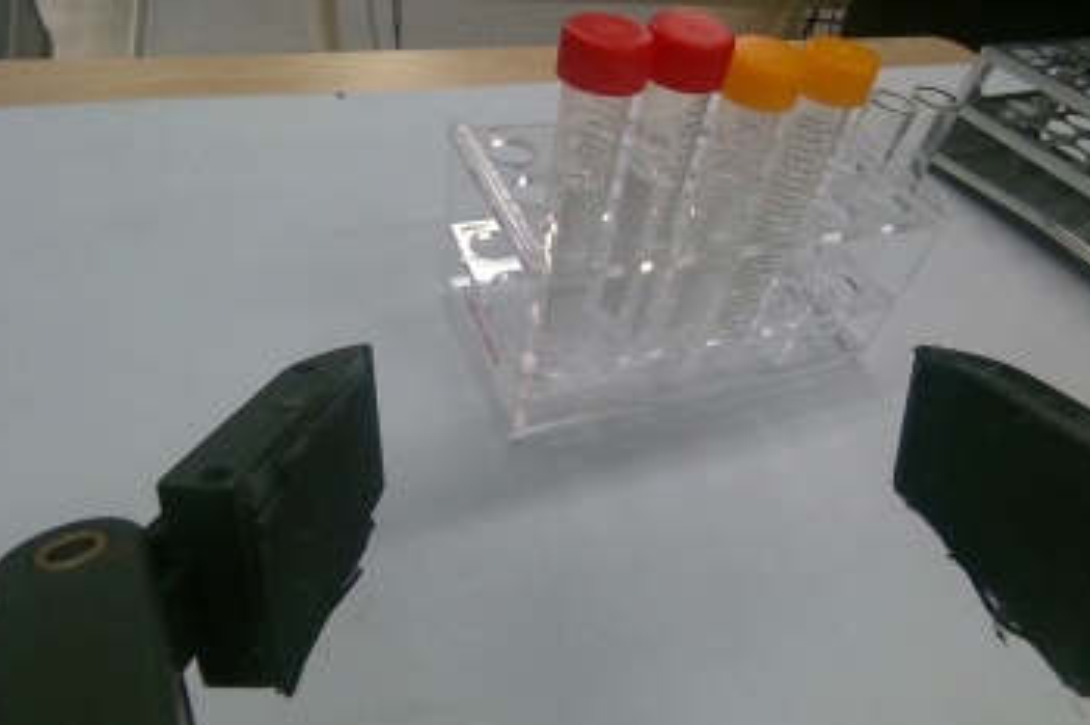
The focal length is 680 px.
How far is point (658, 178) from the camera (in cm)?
17.9
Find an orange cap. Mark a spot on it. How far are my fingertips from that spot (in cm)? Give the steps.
Where the fingertips would meet: pixel (629, 385), depth ≈ 11.2 cm
Orange cap: pixel (842, 60), depth ≈ 17.4 cm
Forward = object depth − fingertip depth = 17.4 − 11.2 = 6.2 cm
Right of the fingertips ≈ 6.1 cm
Down from the fingertips ≈ -8.3 cm
Distance = √(forward² + right² + down²) = √(6.2² + 6.1² + (-8.3)²) = 12.0 cm
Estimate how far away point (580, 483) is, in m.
0.219
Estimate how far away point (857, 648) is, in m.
0.194
